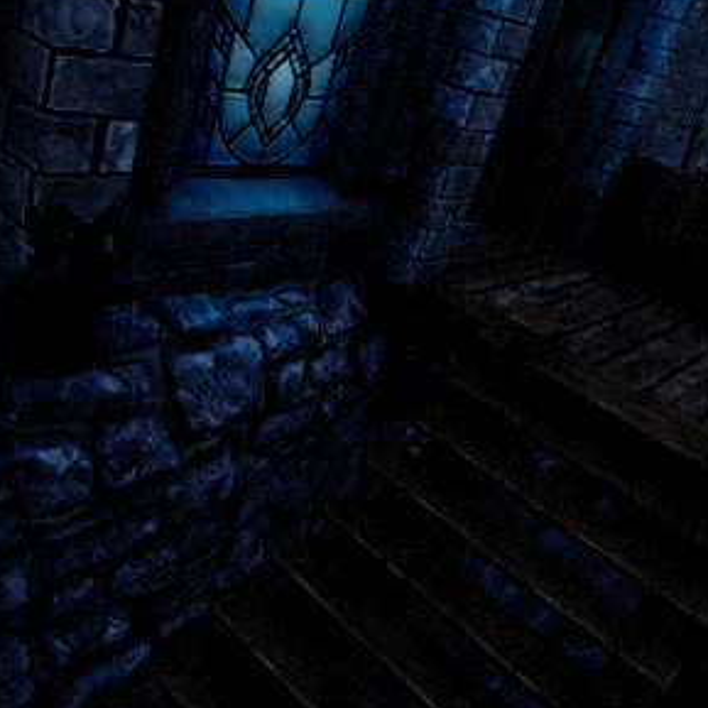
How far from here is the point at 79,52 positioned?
2.78m

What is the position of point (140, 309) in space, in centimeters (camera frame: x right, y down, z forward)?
(-117, -26, 425)

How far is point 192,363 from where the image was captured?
422 centimetres

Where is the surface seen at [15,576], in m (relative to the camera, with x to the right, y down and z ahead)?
(-1.58, 1.02, 3.71)

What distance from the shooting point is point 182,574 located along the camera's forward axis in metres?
4.69

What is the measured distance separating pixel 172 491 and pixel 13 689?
47.6 inches

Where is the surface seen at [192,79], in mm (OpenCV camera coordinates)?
(-808, -1371, 3756)

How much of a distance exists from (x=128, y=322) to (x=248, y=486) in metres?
1.35

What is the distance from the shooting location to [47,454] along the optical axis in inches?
141

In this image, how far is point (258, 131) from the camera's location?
439 centimetres

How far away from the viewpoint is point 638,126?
7.41m

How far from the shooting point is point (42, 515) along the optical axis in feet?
12.1

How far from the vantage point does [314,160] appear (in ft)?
16.1

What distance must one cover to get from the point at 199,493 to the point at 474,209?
4.73 m

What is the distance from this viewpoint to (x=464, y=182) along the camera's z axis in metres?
5.44
